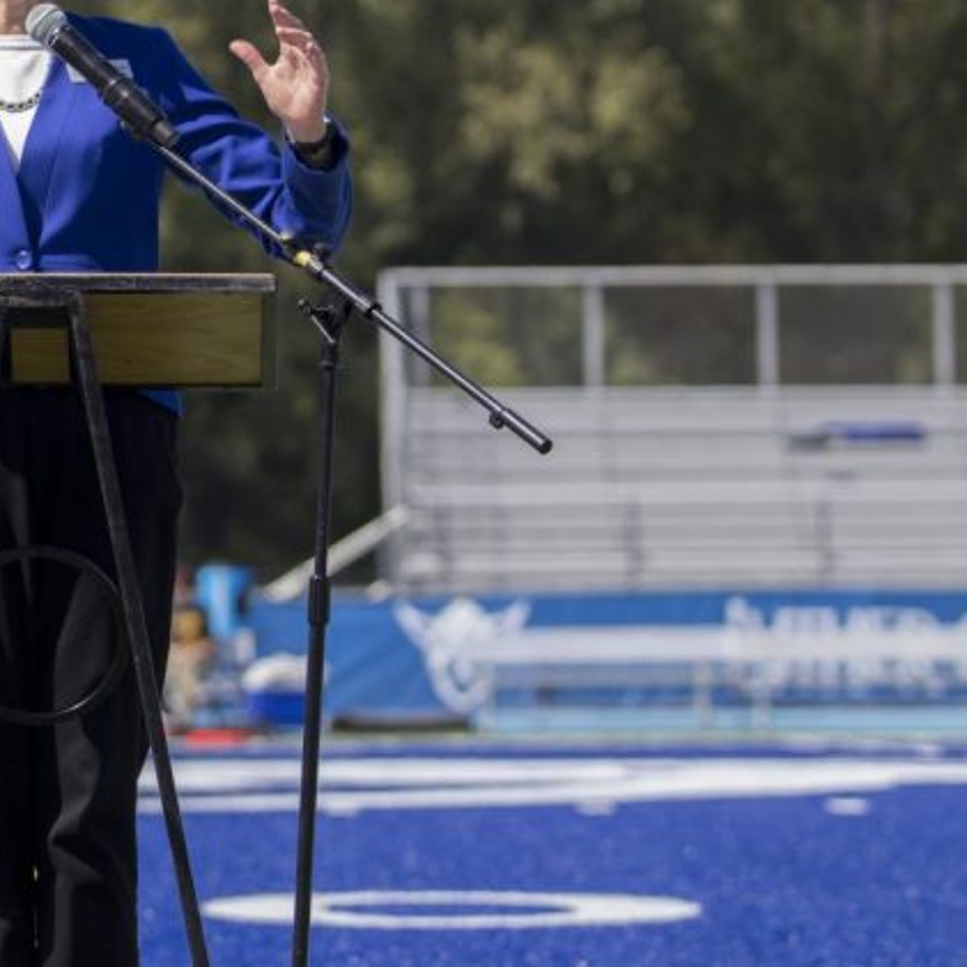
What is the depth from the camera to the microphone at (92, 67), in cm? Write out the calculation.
Opposite edges: (33, 10), (174, 144)
Physical size parallel to the image plane ≈ 29.1 cm
Size in pixels = √((174 - 33)² + (144 - 10)²) = 195 px
Focal length ≈ 6760 px
Distance from the camera = focal length · physical size / size in pixels = 6760 · 29.1 / 195 = 1008.8 cm
